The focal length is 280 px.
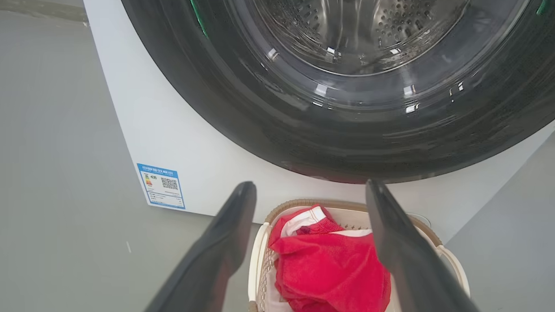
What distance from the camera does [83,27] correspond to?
1.004 m

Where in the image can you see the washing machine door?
[345,132]

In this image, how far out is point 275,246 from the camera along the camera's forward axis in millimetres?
443

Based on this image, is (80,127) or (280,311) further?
(80,127)

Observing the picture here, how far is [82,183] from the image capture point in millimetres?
577

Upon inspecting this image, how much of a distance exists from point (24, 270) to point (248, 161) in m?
0.389

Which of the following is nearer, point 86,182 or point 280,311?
point 280,311

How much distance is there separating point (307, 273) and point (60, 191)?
49.3 cm

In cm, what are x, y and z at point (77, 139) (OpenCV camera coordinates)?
(-44.5, -3.7, 65.3)

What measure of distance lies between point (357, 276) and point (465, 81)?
303mm

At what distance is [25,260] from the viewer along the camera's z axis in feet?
1.502

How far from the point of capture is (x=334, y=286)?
1.265 feet

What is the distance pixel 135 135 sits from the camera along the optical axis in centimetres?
46.0

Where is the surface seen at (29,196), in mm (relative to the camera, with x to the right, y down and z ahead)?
(-455, 75, 536)

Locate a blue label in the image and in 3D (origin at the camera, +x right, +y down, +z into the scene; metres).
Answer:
[162, 186], at (-0.211, 0.057, 0.532)

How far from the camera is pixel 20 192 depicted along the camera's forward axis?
537 millimetres

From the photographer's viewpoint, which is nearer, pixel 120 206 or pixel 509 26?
pixel 509 26

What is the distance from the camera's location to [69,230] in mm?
507

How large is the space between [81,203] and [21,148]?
0.203 metres
